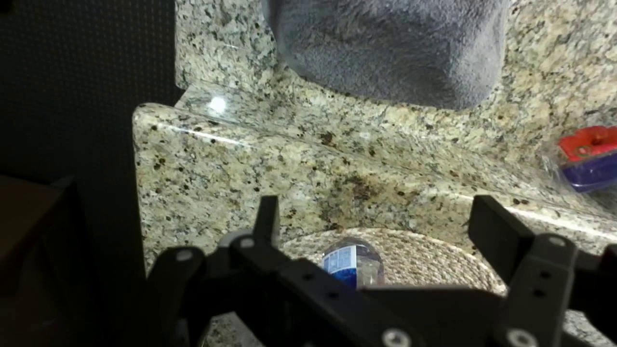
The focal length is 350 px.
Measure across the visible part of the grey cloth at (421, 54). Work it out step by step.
True size ≈ 21.3 cm
Edge pixels: (281, 54), (503, 54)
Size in the image = 503 - 281 = 222 px
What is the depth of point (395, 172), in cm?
36.7
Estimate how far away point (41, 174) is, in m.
1.502
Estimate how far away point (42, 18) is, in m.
1.084
